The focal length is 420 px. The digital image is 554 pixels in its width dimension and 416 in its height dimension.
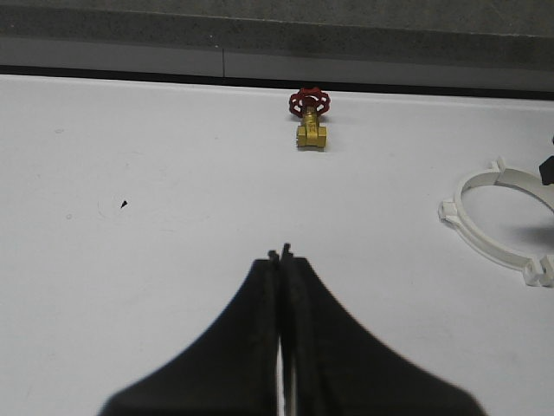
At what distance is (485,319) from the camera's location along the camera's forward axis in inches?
14.30

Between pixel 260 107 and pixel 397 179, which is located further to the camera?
pixel 260 107

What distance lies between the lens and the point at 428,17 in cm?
56.3

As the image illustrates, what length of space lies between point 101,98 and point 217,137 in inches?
6.72

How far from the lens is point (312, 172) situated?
48.1cm

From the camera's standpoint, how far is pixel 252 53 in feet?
1.854

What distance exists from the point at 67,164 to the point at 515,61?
57.2cm

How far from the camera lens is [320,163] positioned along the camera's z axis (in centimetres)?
49.3

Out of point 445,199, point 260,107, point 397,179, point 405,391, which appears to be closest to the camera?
point 405,391

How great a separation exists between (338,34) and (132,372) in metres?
0.440

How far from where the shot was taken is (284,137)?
0.523 meters

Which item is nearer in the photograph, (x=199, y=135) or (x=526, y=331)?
(x=526, y=331)

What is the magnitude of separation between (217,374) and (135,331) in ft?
0.998

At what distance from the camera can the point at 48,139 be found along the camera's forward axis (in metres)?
0.495

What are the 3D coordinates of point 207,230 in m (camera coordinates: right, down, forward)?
(-0.069, 0.041, 0.414)

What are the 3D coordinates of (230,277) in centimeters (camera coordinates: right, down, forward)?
(-4.2, 7.9, 37.8)

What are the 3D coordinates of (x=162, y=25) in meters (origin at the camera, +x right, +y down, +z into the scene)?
(-0.144, -0.204, 0.534)

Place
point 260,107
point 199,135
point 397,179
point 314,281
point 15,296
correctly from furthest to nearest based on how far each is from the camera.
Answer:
point 260,107 → point 199,135 → point 397,179 → point 15,296 → point 314,281

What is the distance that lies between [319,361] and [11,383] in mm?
328

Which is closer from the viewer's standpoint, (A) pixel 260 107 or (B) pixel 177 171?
(B) pixel 177 171

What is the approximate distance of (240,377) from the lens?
6.4cm

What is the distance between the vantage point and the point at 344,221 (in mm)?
432

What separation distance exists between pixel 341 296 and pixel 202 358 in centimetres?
31.6
